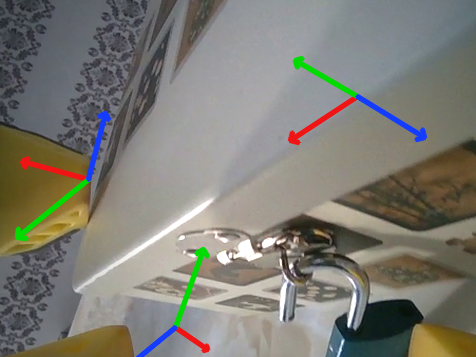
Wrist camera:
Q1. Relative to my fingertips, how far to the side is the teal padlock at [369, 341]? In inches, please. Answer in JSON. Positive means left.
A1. {"left_in": -1.0}

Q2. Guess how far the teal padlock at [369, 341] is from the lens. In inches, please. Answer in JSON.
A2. {"answer_in": 4.2}

